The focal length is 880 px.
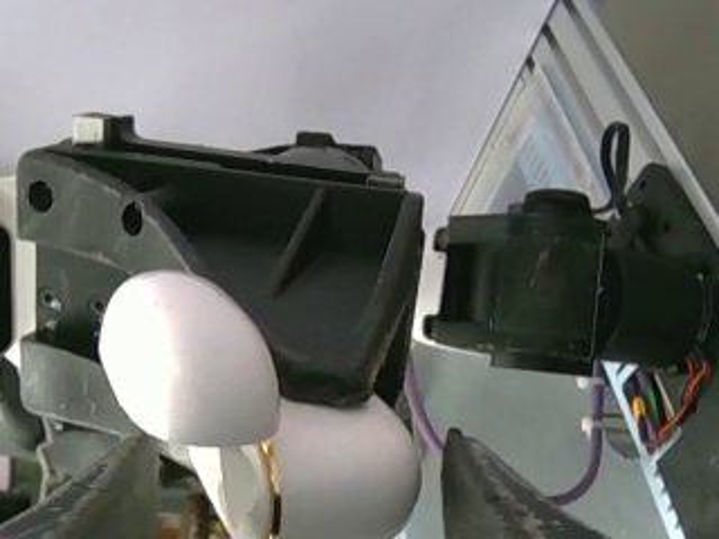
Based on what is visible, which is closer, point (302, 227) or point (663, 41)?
point (302, 227)

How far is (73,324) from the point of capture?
0.233 meters

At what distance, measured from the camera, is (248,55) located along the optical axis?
700 millimetres

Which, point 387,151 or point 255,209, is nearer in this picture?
point 255,209

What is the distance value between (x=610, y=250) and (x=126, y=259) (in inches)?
12.60

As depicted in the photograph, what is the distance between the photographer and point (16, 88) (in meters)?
0.693

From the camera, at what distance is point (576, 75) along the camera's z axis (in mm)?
663

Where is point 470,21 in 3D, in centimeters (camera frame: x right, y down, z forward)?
(8.6, -19.3, 70.6)

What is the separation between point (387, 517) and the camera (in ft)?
0.441

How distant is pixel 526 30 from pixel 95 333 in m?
0.565

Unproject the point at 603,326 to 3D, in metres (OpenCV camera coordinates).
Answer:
(0.123, 0.030, 0.451)

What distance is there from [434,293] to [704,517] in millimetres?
185

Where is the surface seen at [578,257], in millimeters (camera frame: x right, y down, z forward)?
(104, -5, 424)

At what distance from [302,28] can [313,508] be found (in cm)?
60.5

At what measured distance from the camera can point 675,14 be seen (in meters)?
0.560

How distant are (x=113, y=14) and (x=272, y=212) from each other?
1.665 ft

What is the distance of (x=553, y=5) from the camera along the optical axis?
70.4 cm

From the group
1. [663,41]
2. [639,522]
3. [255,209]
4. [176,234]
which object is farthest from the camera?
[663,41]

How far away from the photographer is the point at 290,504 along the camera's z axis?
12.6 cm

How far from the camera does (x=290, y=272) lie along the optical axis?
18.4 cm

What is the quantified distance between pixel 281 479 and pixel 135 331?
31 mm

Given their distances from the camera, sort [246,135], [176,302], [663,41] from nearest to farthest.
[176,302] < [663,41] < [246,135]

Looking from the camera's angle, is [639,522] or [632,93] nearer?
[639,522]
